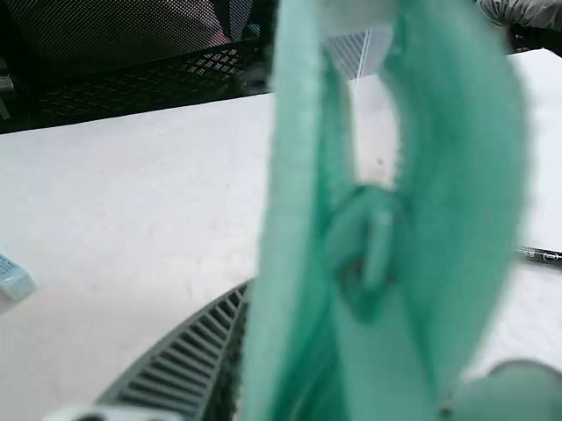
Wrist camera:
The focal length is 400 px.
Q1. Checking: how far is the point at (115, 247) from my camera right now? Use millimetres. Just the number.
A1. 297

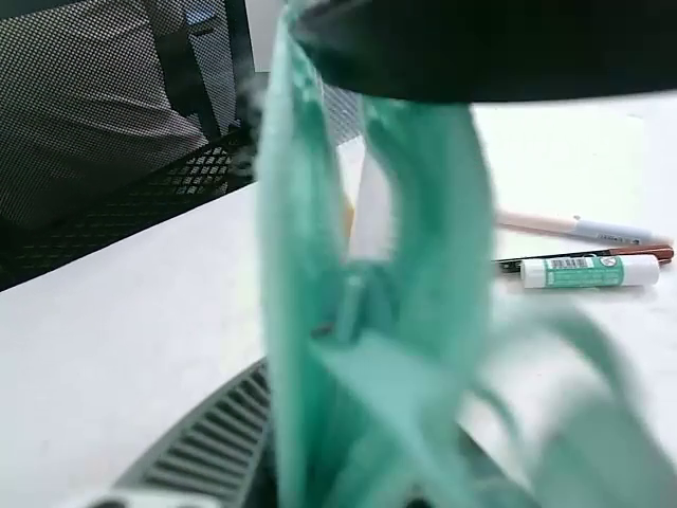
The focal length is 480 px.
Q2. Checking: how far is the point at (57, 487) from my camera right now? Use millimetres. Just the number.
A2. 270

